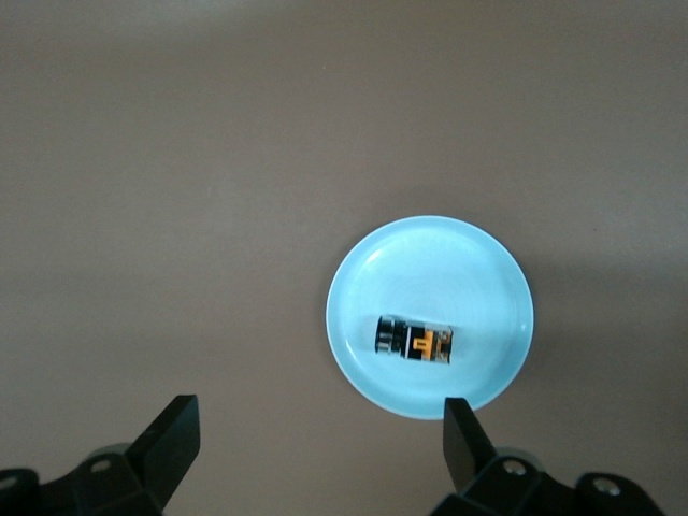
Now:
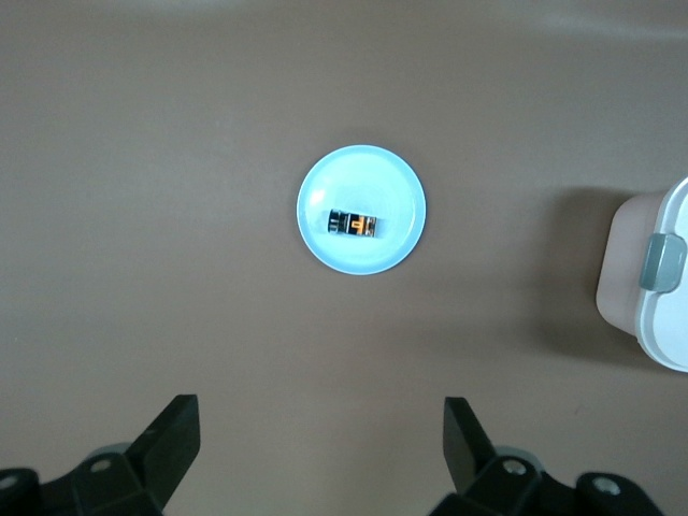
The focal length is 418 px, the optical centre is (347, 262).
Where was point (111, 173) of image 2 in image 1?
[66, 262]
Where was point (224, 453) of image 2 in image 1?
out of view
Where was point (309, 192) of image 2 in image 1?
[344, 286]
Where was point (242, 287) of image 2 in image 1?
[247, 428]
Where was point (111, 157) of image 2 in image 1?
[66, 240]
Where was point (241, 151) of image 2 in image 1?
[243, 226]
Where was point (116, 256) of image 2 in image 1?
[73, 378]
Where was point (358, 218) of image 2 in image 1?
[424, 334]
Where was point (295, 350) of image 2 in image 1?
out of view
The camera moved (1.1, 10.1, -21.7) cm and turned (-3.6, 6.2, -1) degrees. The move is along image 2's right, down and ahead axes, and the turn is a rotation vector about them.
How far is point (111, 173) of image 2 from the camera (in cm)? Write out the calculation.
In image 1: (66, 262)
Lens distortion: small
With the camera's turn undone = (66, 262) rotated by (3.6, -6.2, 1) degrees = (-6, 229)
Parallax in x = -6 - 111 = -117 px
Pixels from centre = -6 - 347 = -353 px
Depth = (focal length * move right - pixels from centre * move ahead) / parallax = (418 * 1.1 - (-353) * (-21.7)) / (-117) = (459.8 - 7660.1) / (-117) = -7200.3 / (-117) = 61.5 cm
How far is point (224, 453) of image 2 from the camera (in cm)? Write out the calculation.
In image 1: out of view, so can't triangulate
Estimated depth: about 65.6 cm
